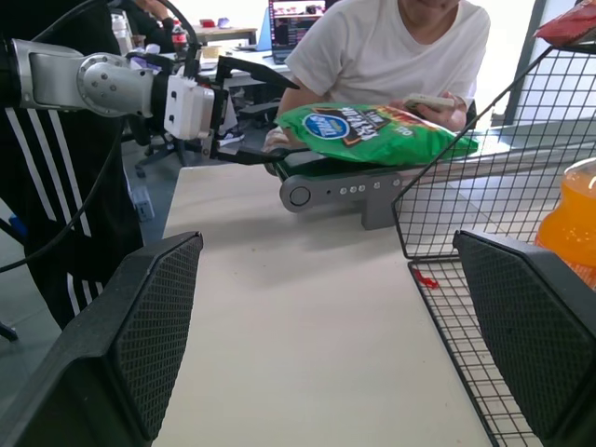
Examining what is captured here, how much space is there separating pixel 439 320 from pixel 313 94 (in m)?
0.672

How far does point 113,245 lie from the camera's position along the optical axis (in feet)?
2.359

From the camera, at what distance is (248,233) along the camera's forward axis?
1.420 feet

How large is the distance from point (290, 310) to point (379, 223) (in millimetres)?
166

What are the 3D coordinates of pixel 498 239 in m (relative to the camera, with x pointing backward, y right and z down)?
(-0.085, 0.048, 0.004)

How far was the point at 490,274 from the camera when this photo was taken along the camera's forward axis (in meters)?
0.084

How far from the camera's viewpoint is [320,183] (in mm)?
385

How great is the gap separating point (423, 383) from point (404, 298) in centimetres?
8.6

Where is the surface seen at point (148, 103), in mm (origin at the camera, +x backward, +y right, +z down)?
(-351, -141, -115)

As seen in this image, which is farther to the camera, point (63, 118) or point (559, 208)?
point (63, 118)

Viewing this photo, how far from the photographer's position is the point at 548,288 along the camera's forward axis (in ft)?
0.218

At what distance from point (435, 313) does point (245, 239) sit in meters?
0.216

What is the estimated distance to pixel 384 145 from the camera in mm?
404

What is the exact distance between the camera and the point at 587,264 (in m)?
0.261

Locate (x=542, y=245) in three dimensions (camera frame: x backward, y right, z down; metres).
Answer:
(-0.287, 0.196, 0.018)

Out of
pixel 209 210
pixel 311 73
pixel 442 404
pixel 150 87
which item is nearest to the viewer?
pixel 442 404

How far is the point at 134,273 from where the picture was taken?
0.231 ft

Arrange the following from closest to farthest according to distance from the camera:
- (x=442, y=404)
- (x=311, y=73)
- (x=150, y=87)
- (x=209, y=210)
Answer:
(x=442, y=404) < (x=150, y=87) < (x=209, y=210) < (x=311, y=73)

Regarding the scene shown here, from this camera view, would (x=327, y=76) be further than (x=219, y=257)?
Yes

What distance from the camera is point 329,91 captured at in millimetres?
871

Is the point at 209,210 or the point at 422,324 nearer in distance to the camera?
the point at 422,324

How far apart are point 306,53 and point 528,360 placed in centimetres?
86.0

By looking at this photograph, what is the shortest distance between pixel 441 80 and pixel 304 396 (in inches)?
32.99
